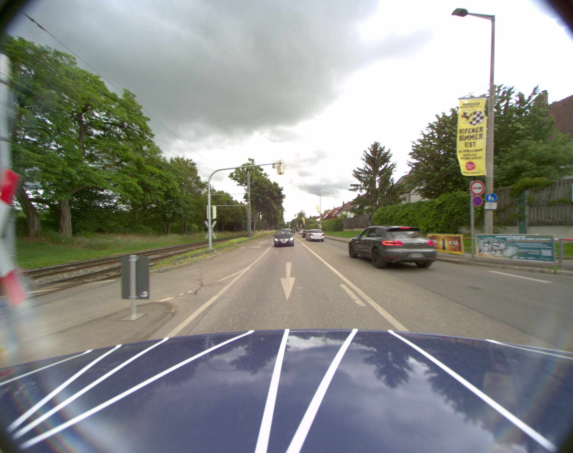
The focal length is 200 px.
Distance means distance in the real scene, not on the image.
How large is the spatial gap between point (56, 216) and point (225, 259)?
1863cm

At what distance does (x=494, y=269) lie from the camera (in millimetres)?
6959

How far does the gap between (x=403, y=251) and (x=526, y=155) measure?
14.0 meters

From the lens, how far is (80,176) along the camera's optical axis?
48.9 ft

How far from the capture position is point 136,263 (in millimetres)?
12670

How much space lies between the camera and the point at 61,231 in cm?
1731

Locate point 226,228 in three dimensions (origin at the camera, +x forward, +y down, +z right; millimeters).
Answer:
(77282, 58, -23636)

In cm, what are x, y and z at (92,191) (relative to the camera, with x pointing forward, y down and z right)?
(2016, -369, -1960)

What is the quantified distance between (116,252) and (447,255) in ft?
71.5

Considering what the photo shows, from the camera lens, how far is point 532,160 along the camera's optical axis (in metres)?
11.9

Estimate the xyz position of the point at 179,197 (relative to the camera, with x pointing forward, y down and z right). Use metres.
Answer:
(28.61, -4.46, -15.36)

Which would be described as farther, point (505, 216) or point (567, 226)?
point (505, 216)

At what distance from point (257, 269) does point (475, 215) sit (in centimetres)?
1369

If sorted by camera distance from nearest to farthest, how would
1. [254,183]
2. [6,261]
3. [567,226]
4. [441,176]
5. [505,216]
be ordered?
[567,226] < [505,216] < [6,261] < [441,176] < [254,183]

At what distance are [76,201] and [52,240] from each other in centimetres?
465

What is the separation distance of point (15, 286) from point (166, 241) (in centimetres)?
1827

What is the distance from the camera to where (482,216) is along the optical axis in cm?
1189

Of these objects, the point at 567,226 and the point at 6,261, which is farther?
the point at 6,261

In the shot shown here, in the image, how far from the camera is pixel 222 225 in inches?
2692

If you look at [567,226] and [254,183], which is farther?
[254,183]

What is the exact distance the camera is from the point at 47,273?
10.1 meters

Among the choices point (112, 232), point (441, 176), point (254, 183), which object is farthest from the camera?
point (254, 183)

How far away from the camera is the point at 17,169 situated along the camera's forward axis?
12.1 metres
